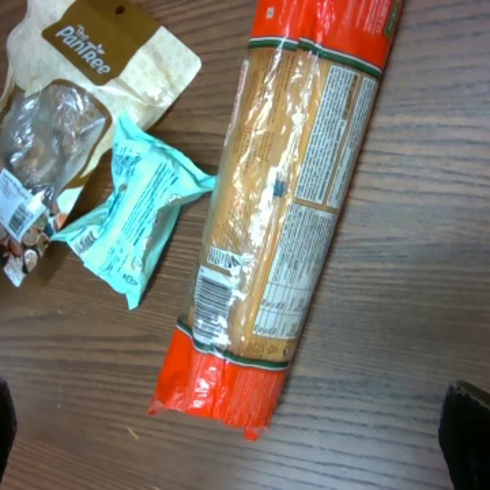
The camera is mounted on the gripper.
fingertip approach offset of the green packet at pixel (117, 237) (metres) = 0.214
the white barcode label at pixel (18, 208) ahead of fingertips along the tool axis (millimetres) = 260
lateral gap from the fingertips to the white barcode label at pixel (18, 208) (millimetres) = left by 168
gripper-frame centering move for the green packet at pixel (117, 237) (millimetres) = left by 77, then down by 55
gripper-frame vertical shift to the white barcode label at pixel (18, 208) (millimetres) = down by 51
